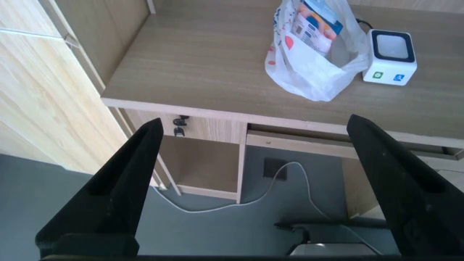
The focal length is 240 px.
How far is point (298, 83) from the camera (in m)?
0.481
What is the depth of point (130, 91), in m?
0.509
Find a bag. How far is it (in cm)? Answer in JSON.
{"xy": [313, 75], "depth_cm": 46.0}
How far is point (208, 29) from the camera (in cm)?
64.4
